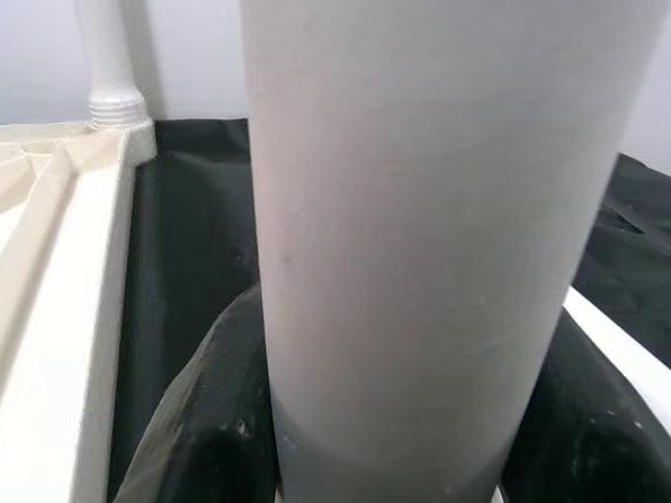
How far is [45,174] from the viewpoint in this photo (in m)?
0.337

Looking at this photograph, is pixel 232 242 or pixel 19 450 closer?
pixel 19 450

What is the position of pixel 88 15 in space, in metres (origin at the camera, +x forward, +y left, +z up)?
(0.404, 0.224, 0.214)

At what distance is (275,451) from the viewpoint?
64 millimetres

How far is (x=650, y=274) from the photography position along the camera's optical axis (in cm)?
29.7

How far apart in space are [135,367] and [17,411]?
45mm

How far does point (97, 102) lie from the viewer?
435mm

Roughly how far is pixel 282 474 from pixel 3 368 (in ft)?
0.614

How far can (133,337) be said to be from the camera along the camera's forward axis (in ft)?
0.723

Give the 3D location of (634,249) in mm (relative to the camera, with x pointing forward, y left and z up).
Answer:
(324, -215, 2)

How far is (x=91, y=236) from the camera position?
0.932ft

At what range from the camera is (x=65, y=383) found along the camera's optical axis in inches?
7.42

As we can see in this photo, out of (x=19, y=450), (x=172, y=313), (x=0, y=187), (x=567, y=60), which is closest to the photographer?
(x=567, y=60)

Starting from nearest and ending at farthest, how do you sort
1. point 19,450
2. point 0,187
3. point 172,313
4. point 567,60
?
point 567,60
point 19,450
point 172,313
point 0,187

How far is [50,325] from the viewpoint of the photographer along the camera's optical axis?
21.6 cm

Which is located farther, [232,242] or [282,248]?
[232,242]

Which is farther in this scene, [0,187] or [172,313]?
[0,187]

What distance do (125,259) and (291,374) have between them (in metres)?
0.249

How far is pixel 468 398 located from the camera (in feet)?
0.178

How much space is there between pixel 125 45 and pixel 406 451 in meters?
0.472

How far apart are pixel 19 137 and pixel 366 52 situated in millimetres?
504

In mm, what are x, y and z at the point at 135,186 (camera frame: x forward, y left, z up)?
(370, 164, 54)

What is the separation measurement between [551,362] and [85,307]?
0.228 meters
